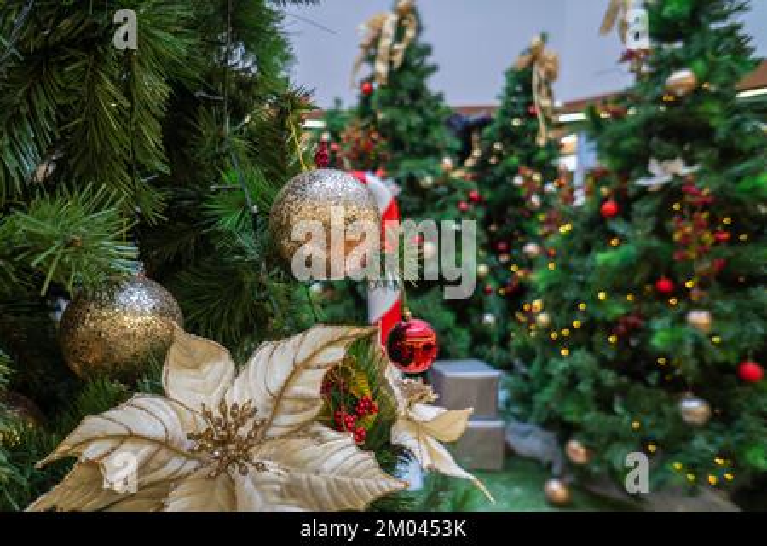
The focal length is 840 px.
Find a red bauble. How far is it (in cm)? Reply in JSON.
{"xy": [411, 345], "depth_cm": 98.5}
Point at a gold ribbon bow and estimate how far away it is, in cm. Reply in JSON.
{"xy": [541, 82], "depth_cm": 323.1}
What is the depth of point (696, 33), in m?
2.020
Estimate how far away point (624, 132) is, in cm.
212.2
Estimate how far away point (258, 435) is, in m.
0.788
